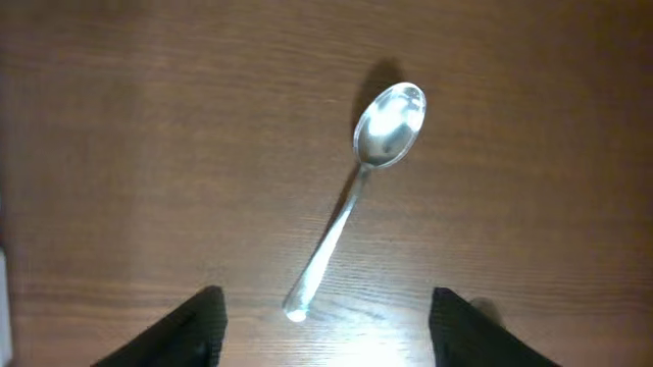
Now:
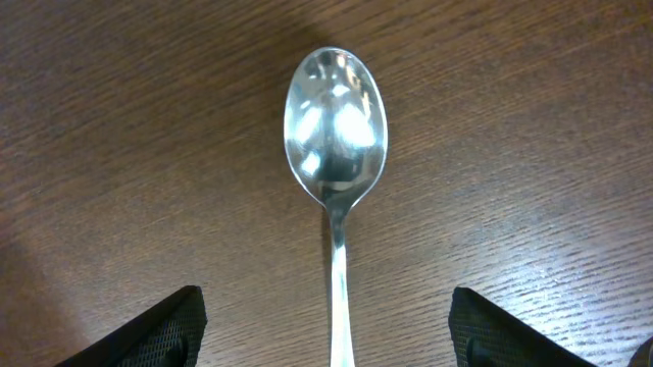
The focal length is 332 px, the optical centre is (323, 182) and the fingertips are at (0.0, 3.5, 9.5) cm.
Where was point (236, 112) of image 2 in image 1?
[338, 86]
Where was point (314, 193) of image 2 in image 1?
[361, 151]
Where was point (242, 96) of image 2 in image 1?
[347, 80]
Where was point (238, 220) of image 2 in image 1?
[304, 146]
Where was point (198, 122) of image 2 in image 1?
[314, 80]
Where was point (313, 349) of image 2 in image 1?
[306, 246]
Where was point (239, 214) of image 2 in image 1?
[307, 143]
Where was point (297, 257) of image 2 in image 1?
[326, 185]
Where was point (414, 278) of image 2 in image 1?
[389, 225]
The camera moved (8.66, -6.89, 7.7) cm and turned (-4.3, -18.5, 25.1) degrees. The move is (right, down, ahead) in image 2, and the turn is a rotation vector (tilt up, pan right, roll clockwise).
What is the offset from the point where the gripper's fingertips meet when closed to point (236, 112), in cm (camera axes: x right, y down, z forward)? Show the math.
Match in image 1: (338, 86)
Lens distortion: small
Corrected for the turn = (338, 86) rotated by (4.3, 18.5, -25.1) degrees = (396, 32)
Shift in x = 396 - 236 = 160 px
Pixels from centre = 396 - 323 = 73 px
Depth = (focal length · move right - pixels from centre · move ahead) / shift = (332 · 8.66 - 73 · 7.7) / 160 = (2875.12 - 562.1) / 160 = 2313.02 / 160 = 14.5 cm
Right of the camera = (x - centre x) · depth / focal length = (236 - 323) · 14.5 / 332 = -3.8 cm
Down from the camera = (y - centre y) · depth / focal length = (112 - 182) · 14.5 / 332 = -3.1 cm
From the fingertips = (right, down, depth) - fingertips = (-3.8, -3.1, 14.5) - (0.0, 3.5, 9.5) = (-3.8, -6.6, 5.0) cm
Would the fingertips close on that exact spot? no
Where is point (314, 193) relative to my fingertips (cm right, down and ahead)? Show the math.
Match in image 1: (361, 151)
Lens distortion: small
Corrected for the turn = (361, 151) rotated by (4.3, 18.5, -25.1) degrees = (450, 83)
Shift in x = 450 - 314 = 136 px
Pixels from centre = 450 - 323 = 127 px
Depth = (focal length · move right - pixels from centre · move ahead) / shift = (332 · 8.66 - 127 · 7.7) / 136 = (2875.12 - 977.9) / 136 = 1897.22 / 136 = 14.0 cm
Right of the camera = (x - centre x) · depth / focal length = (314 - 323) · 14.0 / 332 = -0.4 cm
Down from the camera = (y - centre y) · depth / focal length = (193 - 182) · 14.0 / 332 = 0.5 cm
From the fingertips = (right, down, depth) - fingertips = (-0.4, 0.5, 14.0) - (0.0, 3.5, 9.5) = (-0.4, -3.0, 4.5) cm
Would the fingertips close on that exact spot? no
